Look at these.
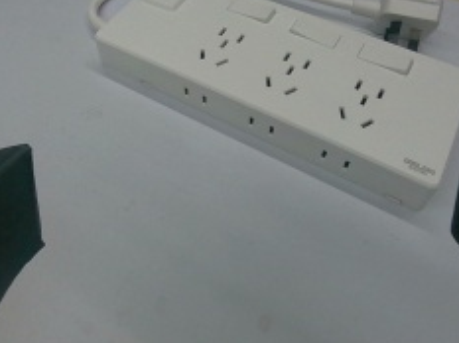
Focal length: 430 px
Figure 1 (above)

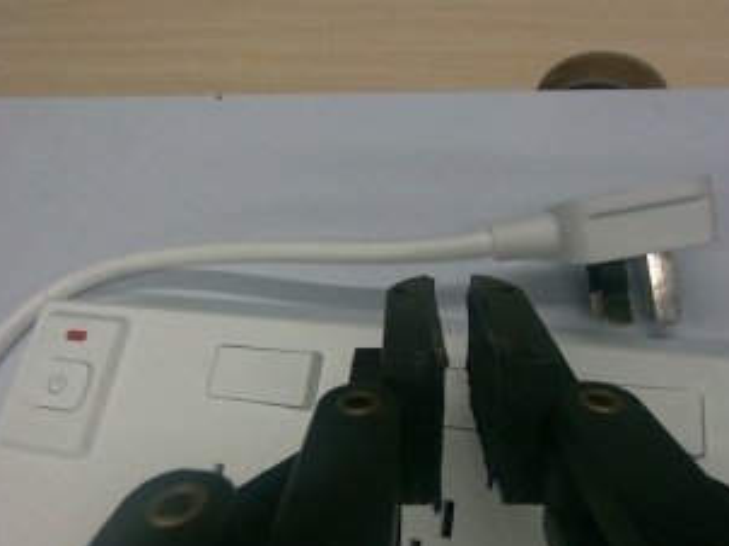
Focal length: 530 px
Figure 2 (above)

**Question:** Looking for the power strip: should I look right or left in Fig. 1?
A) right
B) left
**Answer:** A

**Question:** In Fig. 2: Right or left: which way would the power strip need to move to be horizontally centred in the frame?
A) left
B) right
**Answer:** B

